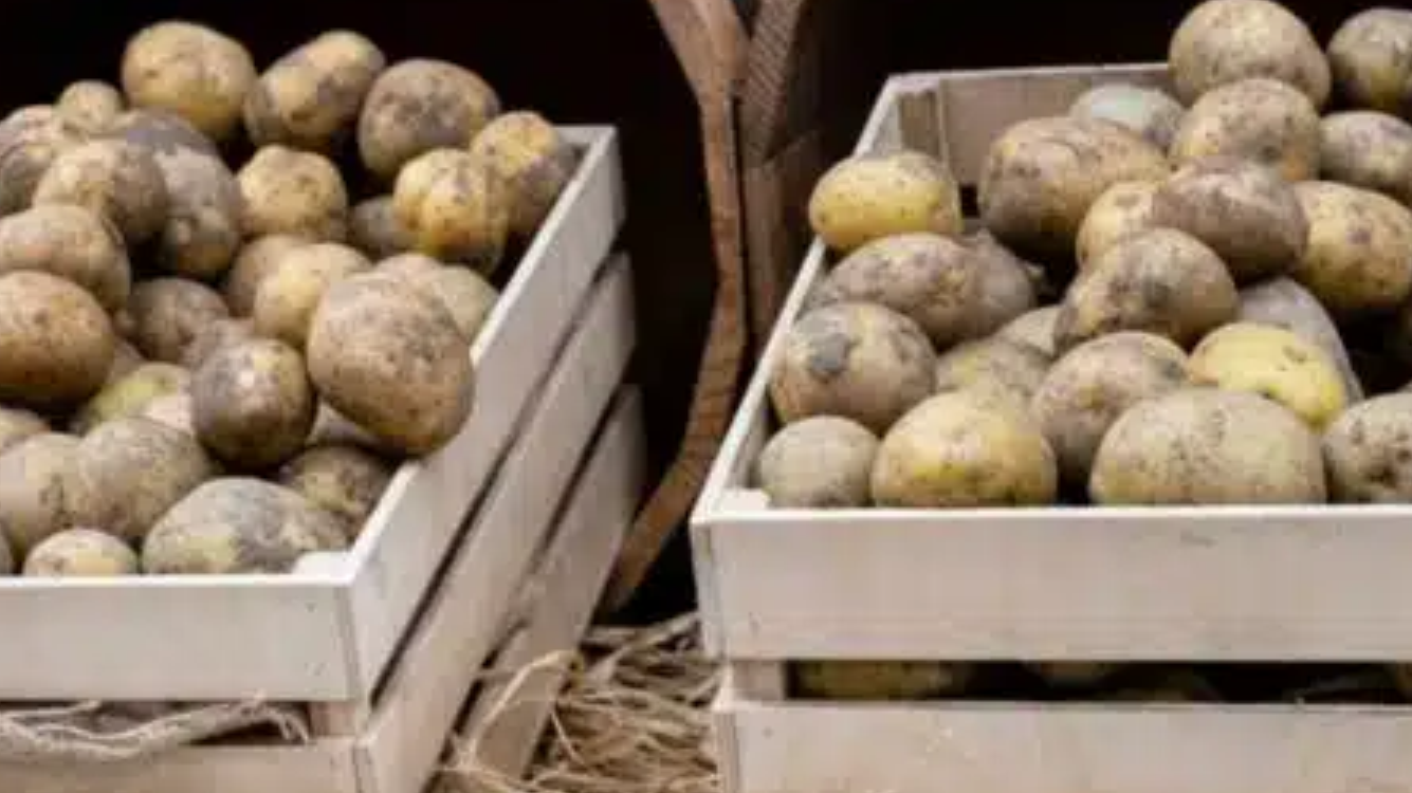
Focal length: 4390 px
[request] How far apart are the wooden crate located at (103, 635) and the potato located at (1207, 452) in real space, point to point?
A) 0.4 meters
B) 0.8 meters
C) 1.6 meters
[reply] A
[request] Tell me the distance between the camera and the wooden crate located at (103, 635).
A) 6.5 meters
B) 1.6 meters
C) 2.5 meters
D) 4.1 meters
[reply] B
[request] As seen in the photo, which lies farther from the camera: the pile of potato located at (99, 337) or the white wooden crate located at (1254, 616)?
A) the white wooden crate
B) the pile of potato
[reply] B
